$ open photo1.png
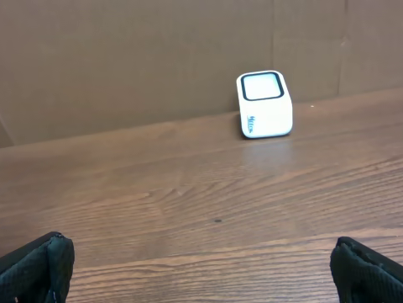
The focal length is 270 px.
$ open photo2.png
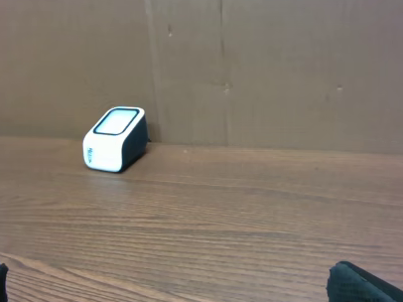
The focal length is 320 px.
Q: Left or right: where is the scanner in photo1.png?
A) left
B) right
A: B) right
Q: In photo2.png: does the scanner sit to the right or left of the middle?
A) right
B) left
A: B) left
